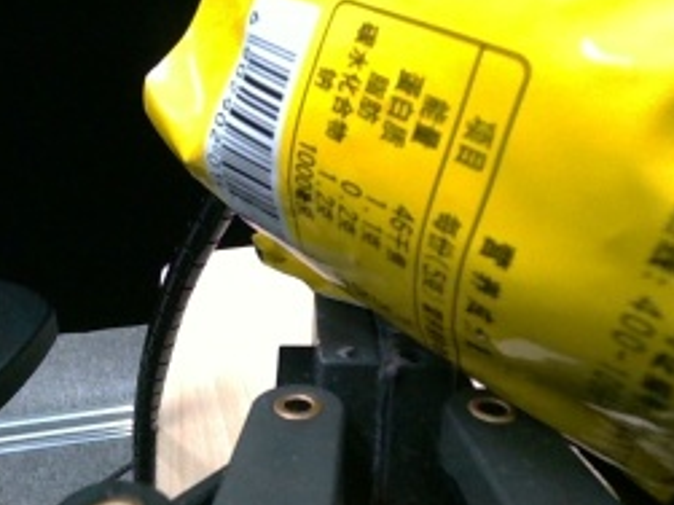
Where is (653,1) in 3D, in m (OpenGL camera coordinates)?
(0.032, 0.026, -0.062)

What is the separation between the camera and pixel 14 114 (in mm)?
735

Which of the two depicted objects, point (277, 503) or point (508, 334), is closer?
point (277, 503)

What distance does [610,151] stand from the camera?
0.066m

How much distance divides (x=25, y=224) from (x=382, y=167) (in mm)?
868

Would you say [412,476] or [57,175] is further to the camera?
[57,175]

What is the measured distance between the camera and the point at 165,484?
0.764ft

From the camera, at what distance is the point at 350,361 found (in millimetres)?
79

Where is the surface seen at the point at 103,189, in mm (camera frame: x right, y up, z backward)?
(-342, 92, -835)

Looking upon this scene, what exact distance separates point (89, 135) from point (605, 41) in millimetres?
820

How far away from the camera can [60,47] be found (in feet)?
2.352

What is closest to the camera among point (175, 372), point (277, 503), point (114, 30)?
point (277, 503)

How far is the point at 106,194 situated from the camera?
0.840m

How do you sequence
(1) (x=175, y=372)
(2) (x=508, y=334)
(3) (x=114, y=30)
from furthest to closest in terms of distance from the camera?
(3) (x=114, y=30) → (1) (x=175, y=372) → (2) (x=508, y=334)

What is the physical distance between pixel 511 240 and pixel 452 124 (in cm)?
1.6

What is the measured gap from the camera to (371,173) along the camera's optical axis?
80mm

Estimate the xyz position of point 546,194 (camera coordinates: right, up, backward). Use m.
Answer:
(0.025, 0.007, -0.071)

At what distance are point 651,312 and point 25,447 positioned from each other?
1257 millimetres

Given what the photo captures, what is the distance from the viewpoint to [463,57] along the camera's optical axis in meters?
0.071

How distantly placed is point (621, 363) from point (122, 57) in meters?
0.791

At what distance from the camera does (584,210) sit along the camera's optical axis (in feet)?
0.226

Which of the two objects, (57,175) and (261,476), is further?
(57,175)
